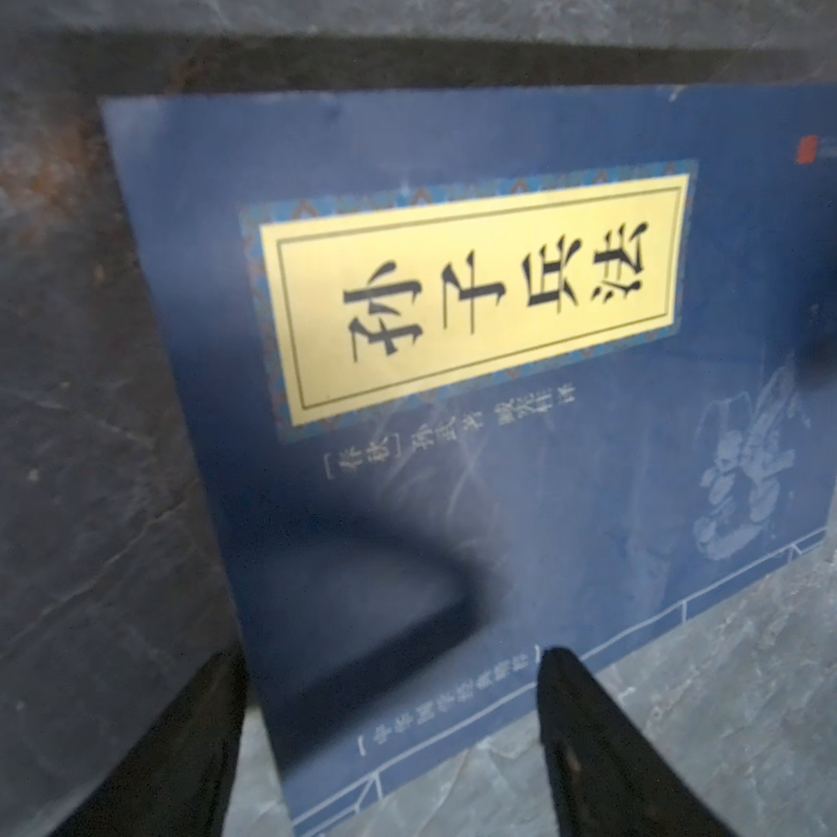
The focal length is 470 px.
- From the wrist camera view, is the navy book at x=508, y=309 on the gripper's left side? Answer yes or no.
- no
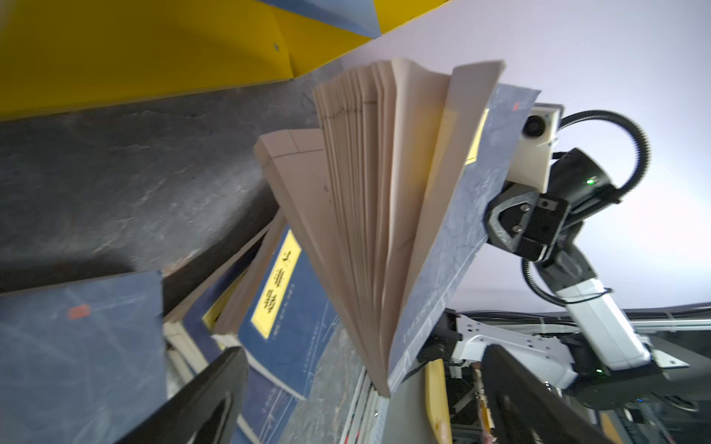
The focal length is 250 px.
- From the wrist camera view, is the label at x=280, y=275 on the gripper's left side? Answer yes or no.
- yes
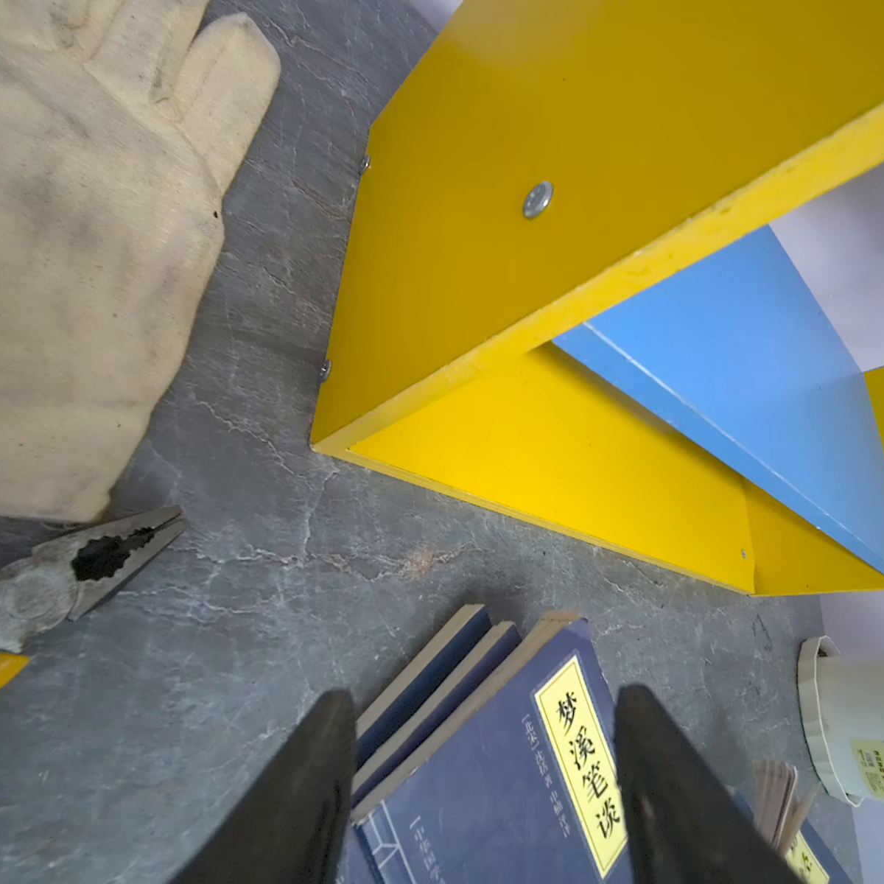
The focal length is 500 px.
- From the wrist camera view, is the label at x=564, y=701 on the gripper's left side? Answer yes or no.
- no
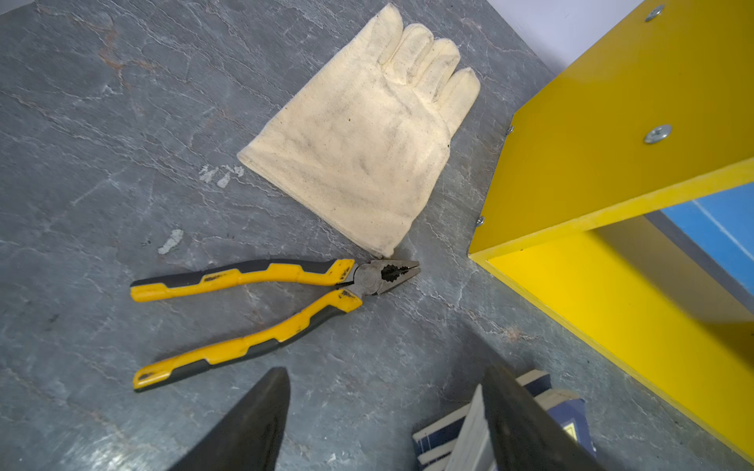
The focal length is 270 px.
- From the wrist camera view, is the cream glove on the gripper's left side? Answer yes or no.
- yes
